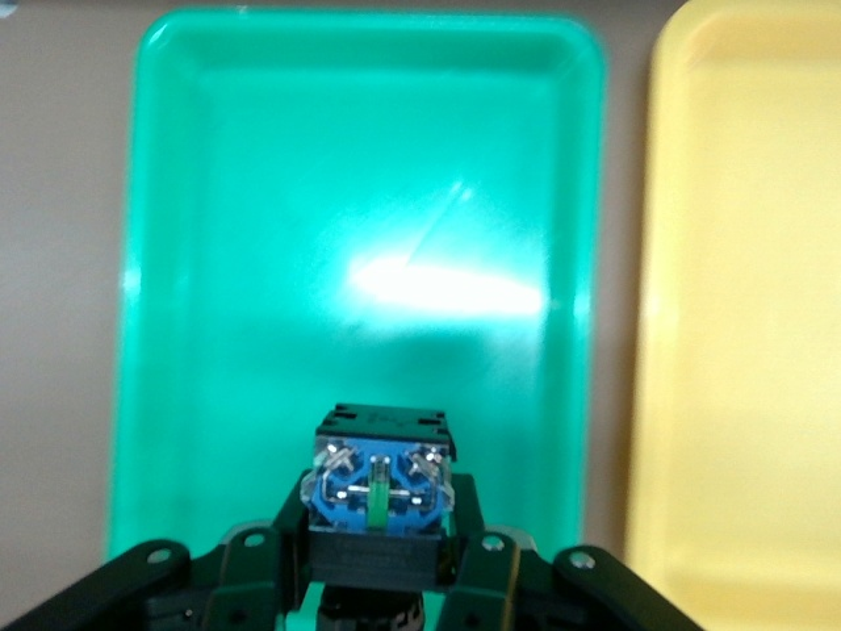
What would you say the width of the button at pixel (x=380, y=505) is? In cm, please.
Answer:
Maybe 3.5 cm.
